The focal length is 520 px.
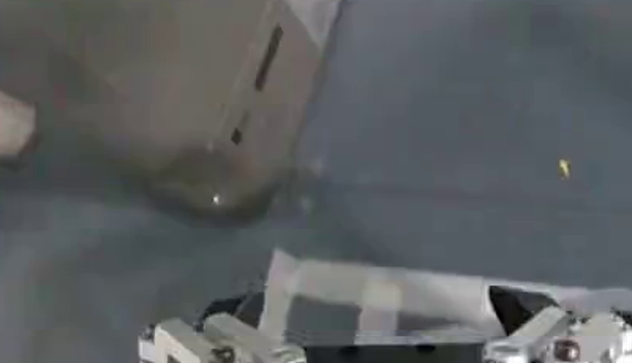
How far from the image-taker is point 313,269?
525 millimetres

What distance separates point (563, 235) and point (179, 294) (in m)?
0.395

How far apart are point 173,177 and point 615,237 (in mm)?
409

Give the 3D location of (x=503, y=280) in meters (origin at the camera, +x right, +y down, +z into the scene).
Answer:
(0.162, 0.085, 0.438)

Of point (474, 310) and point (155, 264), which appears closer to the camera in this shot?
point (474, 310)

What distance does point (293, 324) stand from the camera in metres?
0.510

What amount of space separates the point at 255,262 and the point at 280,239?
3.6cm

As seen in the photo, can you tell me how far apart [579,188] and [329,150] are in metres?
0.257

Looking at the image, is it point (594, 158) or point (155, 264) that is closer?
point (594, 158)

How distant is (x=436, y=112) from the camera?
531 mm

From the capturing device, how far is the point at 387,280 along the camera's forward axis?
0.485 m

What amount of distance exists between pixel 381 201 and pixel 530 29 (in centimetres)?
23.4

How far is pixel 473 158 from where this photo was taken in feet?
1.621

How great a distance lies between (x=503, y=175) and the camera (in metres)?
0.473

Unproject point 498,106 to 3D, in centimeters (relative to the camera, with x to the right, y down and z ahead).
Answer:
(18.1, -7.4, 50.2)

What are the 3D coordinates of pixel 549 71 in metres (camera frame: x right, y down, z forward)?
(0.228, -0.107, 0.491)

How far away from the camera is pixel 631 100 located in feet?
1.462

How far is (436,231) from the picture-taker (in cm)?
48.3

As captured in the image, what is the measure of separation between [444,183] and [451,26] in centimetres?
18.6

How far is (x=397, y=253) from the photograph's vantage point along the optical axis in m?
0.492
